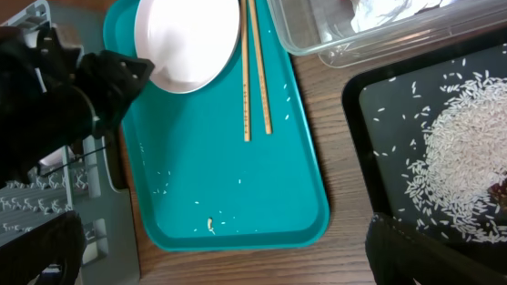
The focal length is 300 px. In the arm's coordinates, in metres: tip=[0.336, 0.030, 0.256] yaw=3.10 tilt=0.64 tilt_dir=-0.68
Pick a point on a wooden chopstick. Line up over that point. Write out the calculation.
Wooden chopstick: pixel (266, 113)
Going straight down, the gripper lands at: (350, 139)
Error right in the picture ≈ -0.098 m
Error up in the picture ≈ 0.026 m
Picture right, in the arm's axes = (cos(yaw), sin(yaw)) = (cos(3.10), sin(3.10)) = (-0.999, 0.042)
Picture up, in the arm's axes = (-sin(yaw), cos(yaw)) = (-0.042, -0.999)
Move = error right × picture right + error up × picture up = -0.098 × (-0.999, 0.042) + 0.026 × (-0.042, -0.999) = (0.097, -0.030) m
New position = tip + move = (0.336, 0.030) + (0.097, -0.030) = (0.433, 0.000) m
Distance to move = √(0.097² + (-0.030)²) = 0.102 m
Lined up before the move (within 0.02 m)? 0.102 ≥ 0.02, so no
